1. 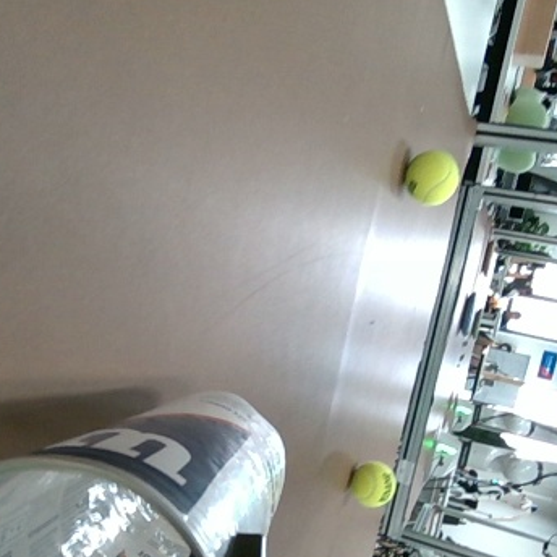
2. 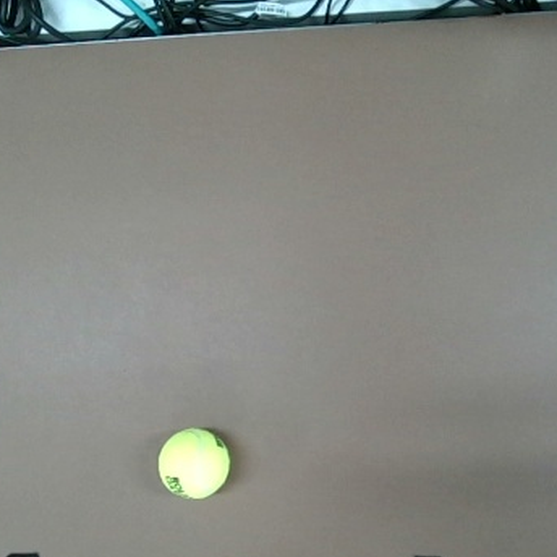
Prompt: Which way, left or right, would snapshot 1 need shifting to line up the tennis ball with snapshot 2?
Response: Left.

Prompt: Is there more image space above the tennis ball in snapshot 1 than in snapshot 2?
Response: No.

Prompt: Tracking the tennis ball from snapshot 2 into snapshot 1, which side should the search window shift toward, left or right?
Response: Right.

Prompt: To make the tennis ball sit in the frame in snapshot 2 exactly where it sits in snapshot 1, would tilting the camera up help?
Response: No.

